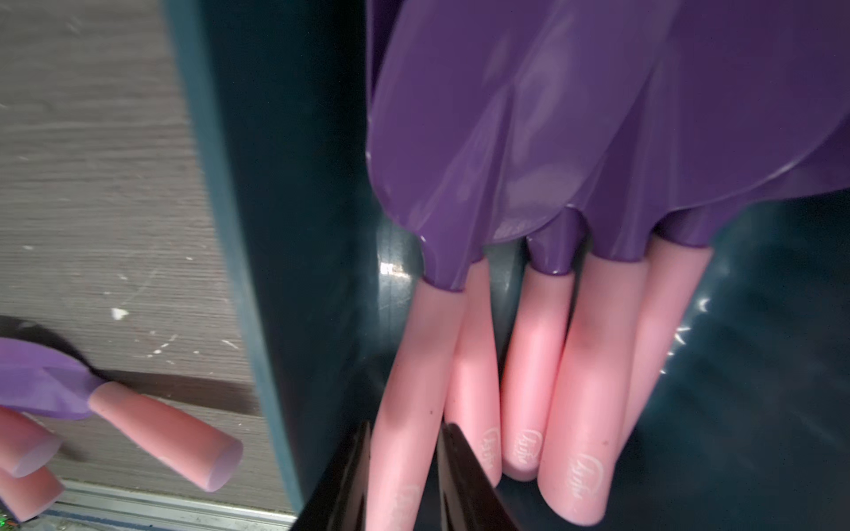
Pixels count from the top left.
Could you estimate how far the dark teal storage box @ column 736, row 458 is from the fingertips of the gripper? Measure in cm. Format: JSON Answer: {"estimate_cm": 11.7}
